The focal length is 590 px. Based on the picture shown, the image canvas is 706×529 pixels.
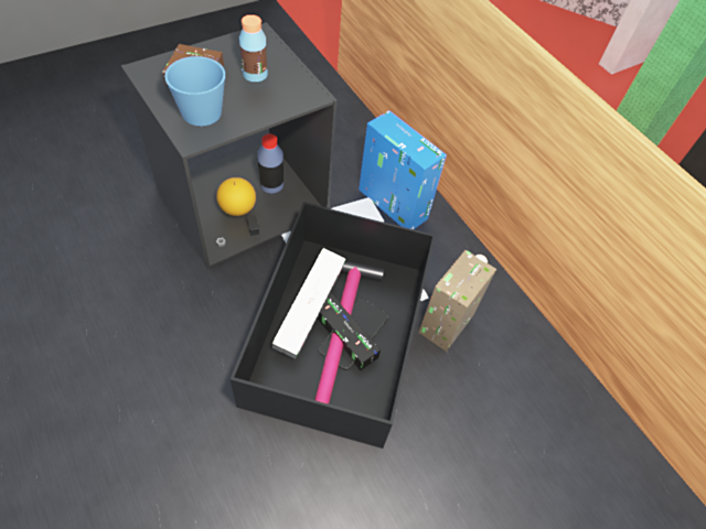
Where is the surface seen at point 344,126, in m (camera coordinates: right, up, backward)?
(-0.021, 0.337, -1.430)

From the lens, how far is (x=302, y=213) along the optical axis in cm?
112.7

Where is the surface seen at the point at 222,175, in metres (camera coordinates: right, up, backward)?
(-0.289, 0.196, -1.298)

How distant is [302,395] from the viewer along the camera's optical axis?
40.53 inches

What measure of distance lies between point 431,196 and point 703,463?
33.25 inches

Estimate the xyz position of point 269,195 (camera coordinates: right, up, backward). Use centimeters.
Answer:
(-18.1, 15.0, -127.7)

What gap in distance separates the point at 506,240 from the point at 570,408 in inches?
25.04

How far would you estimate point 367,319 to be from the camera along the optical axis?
1.116 meters

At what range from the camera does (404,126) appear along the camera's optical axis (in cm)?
115.9

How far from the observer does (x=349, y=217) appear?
1122mm

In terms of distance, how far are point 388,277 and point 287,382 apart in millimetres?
301

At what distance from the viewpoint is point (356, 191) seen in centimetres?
131.4

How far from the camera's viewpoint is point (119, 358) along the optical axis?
1046 mm

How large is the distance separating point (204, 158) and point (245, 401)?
0.611 metres

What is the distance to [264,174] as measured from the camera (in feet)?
4.058

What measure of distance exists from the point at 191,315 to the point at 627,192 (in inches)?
35.25

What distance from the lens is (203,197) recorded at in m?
1.258

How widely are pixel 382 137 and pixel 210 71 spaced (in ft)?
1.162
